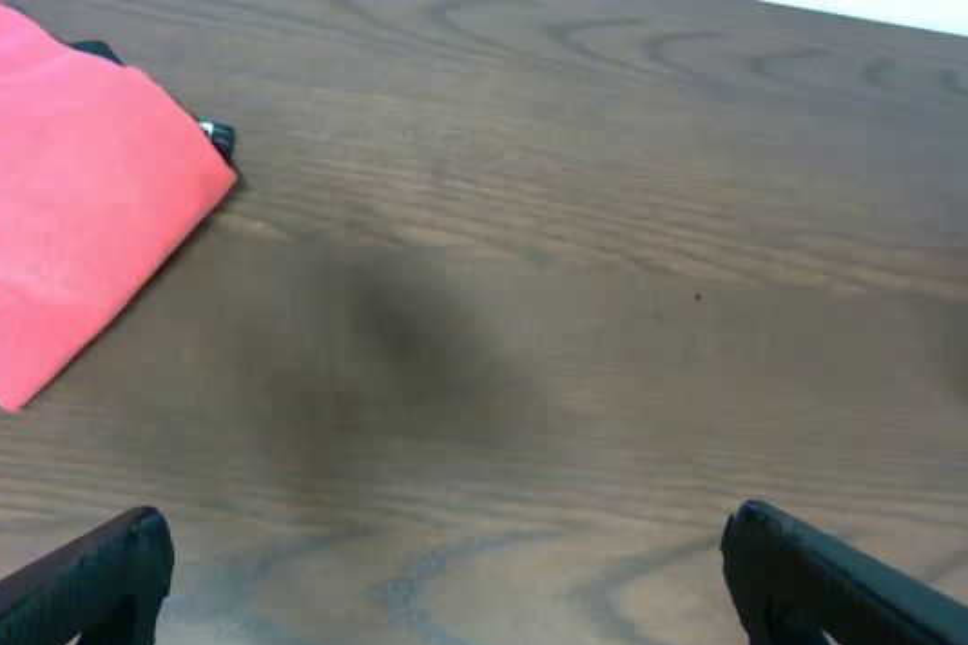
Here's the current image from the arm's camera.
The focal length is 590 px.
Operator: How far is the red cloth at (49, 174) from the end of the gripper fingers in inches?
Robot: 12.9
